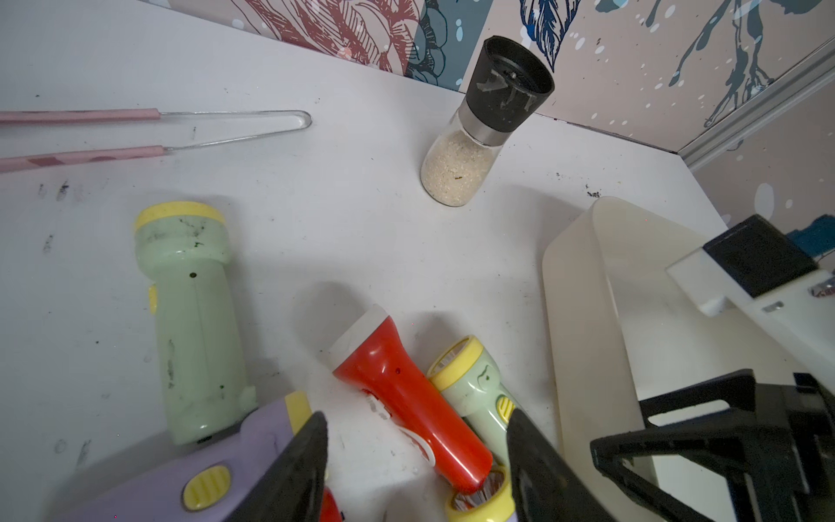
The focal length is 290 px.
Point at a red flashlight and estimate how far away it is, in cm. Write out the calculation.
Pixel: (407, 388)
Edge pixels: (347, 330), (486, 477)
Span in the image = √((486 − 347)² + (477 − 330)²) = 202 px
Real span ≈ 11.5 cm
Depth = focal length × real span ÷ span in the image = 290 × 11.5 ÷ 202 = 16.5 cm
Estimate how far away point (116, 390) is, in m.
0.157
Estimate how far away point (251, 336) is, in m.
0.191
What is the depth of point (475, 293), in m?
0.270
